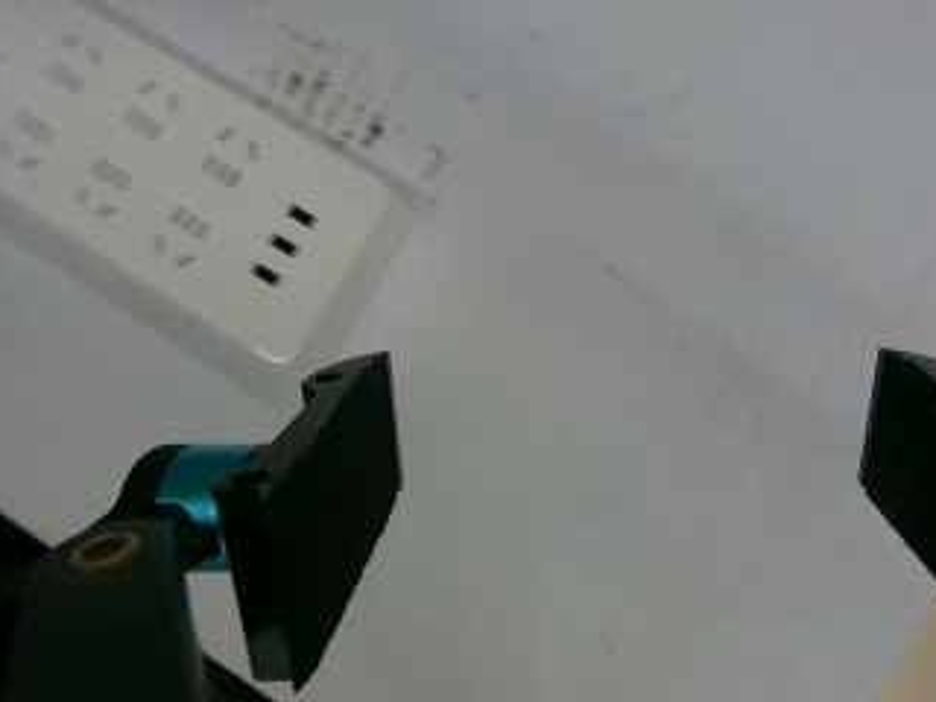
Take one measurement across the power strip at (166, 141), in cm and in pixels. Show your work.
Actual size ~ 8.4 cm
Edges: (101, 252), (204, 79)
Apparent size = sqrt((204 - 101)**2 + (252 - 79)**2) = 201 px
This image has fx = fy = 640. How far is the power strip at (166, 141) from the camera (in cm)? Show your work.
Depth = focal length * actual size / apparent size = 640 * 8.4 / 201 = 26.7 cm
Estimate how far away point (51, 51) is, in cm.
26.7
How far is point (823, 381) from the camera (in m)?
0.27
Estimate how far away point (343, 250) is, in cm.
25.6
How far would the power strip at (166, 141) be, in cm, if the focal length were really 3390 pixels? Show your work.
Depth = focal length * actual size / apparent size = 3390 * 8.4 / 201 = 141.7 cm
